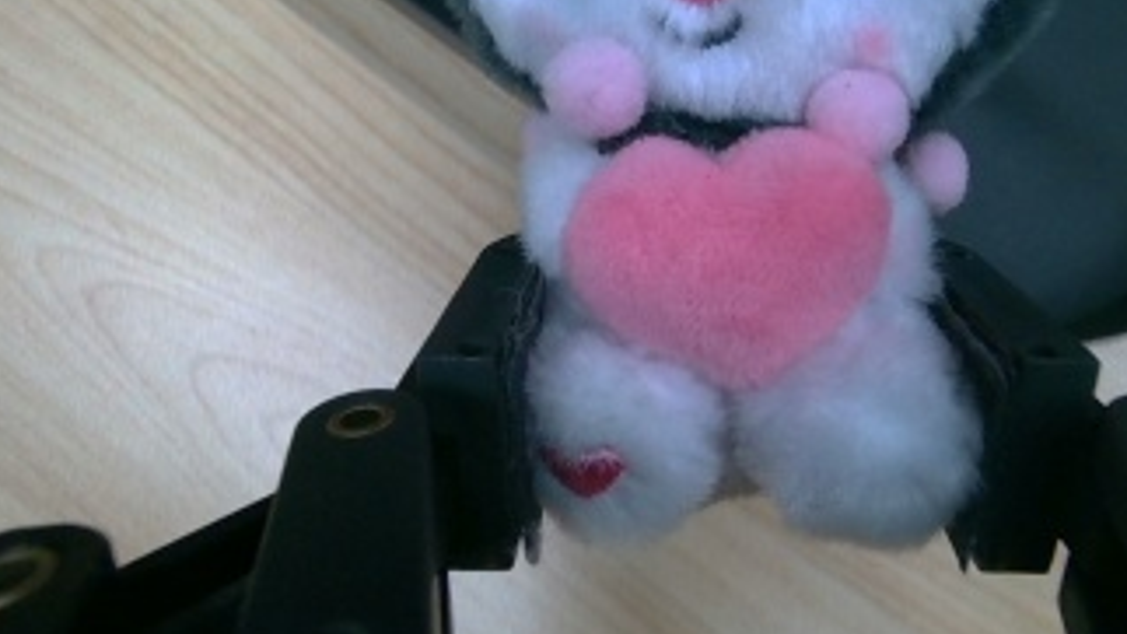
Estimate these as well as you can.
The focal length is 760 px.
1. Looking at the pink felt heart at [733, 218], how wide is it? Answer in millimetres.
27 millimetres
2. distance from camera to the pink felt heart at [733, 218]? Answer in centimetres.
6.0 centimetres
